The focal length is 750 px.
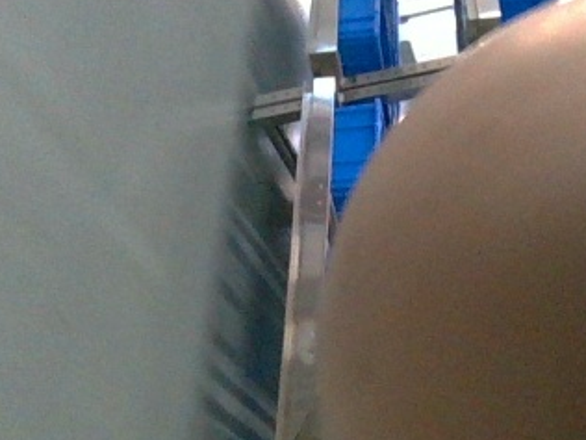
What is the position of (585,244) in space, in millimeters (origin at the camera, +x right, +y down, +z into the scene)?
(24, 2, 61)

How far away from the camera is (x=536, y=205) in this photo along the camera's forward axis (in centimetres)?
6.4

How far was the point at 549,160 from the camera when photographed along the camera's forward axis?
0.07 meters

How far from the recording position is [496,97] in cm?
7.3

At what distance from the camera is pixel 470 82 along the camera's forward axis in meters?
0.08

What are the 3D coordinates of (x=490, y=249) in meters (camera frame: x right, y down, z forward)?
(0.017, 0.003, 0.065)

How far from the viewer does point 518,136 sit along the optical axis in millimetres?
68

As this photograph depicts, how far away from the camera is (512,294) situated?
2.47 inches

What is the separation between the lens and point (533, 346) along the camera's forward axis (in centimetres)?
6.1

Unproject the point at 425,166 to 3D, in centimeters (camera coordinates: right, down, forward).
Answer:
(1.3, -0.5, 7.4)

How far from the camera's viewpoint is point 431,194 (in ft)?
0.23

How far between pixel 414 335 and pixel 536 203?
0.054 ft

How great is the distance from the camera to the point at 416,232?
0.07m
